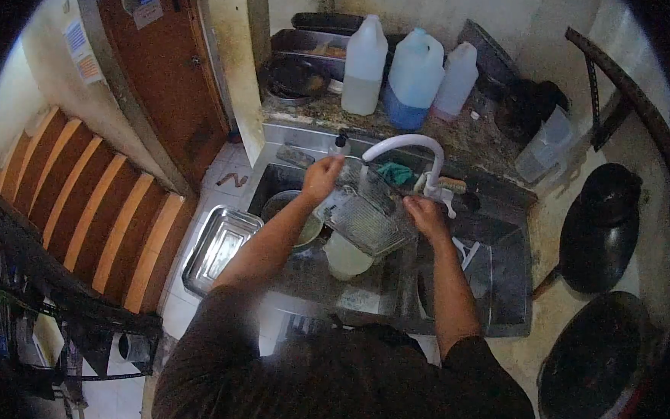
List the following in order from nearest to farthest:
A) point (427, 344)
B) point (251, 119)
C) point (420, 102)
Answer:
1. point (427, 344)
2. point (420, 102)
3. point (251, 119)

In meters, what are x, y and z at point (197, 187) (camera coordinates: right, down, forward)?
(-1.076, -0.177, 1.597)

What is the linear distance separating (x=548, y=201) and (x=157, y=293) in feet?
7.700

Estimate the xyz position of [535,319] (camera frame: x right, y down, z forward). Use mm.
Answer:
(792, 428, 587)

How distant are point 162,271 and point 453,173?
1886mm

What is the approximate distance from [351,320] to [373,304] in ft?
0.980

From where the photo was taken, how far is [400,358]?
1.491ft

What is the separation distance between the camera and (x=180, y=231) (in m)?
1.504

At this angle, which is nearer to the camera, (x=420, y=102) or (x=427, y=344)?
(x=427, y=344)

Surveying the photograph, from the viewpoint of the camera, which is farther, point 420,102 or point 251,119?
point 251,119

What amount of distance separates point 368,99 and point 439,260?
0.497m

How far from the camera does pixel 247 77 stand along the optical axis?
63.5 cm

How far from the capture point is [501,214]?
82.3 cm

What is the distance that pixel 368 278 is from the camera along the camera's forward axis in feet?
2.757

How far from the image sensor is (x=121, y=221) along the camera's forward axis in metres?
1.092

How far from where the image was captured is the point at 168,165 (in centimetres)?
121.3

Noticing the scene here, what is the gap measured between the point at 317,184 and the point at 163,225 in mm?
1464

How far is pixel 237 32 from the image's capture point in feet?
1.606

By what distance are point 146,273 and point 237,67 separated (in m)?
1.411

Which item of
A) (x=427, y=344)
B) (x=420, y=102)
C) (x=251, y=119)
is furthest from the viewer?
(x=251, y=119)

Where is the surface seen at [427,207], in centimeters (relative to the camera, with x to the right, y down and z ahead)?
(20.9, -0.5, 50.3)

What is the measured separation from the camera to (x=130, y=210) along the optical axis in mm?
1156
